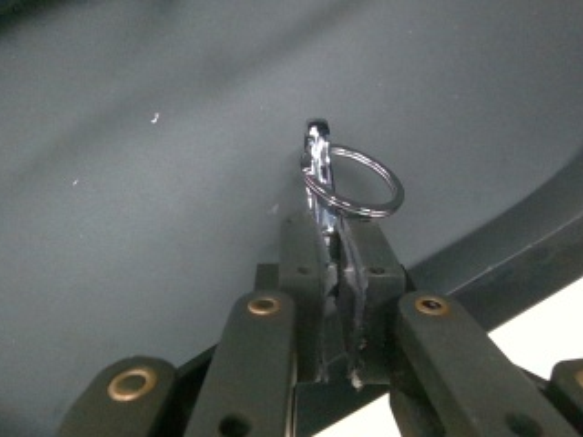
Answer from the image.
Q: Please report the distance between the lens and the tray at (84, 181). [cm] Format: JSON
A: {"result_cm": 12.9}
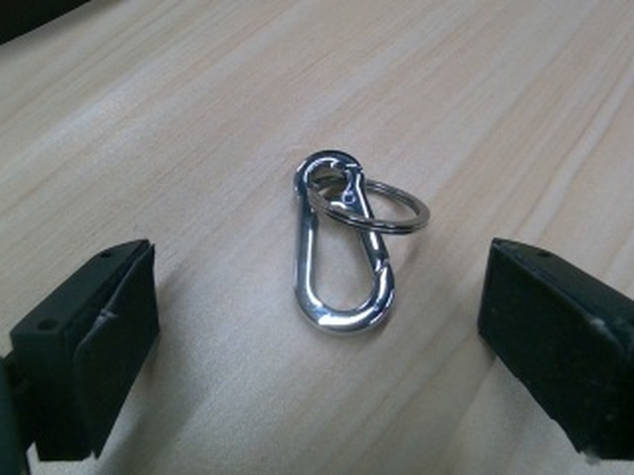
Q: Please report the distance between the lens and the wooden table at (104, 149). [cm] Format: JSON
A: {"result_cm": 12.0}
